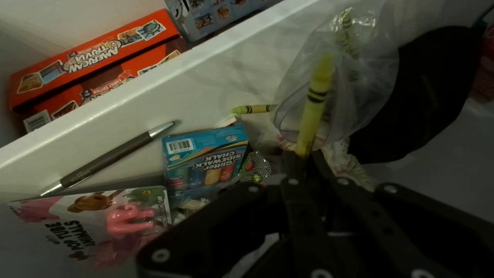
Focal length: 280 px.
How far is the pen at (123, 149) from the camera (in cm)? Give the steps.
Actual span ≈ 13.7 cm
Endpoints: (42, 196), (173, 122)
Apparent span = √((173 - 42)² + (196 - 122)²) = 150 px
Depth = focal length · actual span / apparent span = 280 · 13.7 / 150 = 25.6 cm
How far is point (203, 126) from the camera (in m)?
0.300
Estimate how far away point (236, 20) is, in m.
0.489
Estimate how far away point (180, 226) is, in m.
0.097
